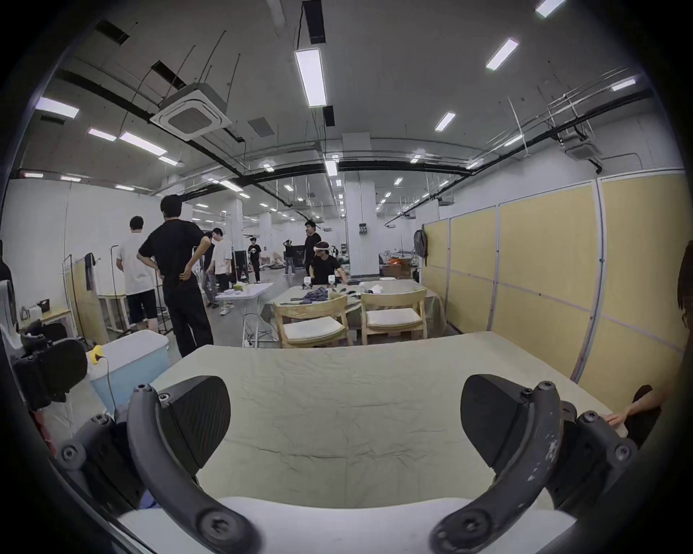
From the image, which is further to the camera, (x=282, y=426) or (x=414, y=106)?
(x=414, y=106)

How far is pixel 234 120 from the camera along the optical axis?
4.41 metres

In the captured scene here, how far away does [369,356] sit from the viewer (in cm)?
104.4

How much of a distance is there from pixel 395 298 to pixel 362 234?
5.60 meters

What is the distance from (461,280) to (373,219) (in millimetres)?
5119

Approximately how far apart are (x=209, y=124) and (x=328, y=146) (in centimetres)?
524.9

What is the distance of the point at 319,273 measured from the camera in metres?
3.51

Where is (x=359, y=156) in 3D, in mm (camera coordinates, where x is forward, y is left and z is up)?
(6001, -427, 3999)

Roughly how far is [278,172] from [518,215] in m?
6.55

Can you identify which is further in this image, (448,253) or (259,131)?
(259,131)

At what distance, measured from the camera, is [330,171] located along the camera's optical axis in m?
5.52

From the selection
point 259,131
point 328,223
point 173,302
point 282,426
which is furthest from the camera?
point 328,223

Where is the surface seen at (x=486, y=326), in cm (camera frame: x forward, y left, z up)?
(158.6, -130.5, -45.6)

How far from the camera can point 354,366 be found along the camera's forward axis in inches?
37.65

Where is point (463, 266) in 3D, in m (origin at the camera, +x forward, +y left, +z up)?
(2.049, -1.312, 0.123)

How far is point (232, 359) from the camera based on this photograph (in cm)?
101.5

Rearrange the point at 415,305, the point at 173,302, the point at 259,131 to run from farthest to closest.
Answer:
the point at 259,131 > the point at 415,305 > the point at 173,302

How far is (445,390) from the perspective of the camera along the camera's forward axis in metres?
0.69

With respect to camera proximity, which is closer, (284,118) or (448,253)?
(448,253)

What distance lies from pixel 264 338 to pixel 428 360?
78.80 inches

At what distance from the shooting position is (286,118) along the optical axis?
4881 mm

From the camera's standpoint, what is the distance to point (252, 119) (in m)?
4.59

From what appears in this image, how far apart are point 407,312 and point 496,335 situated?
2.839ft
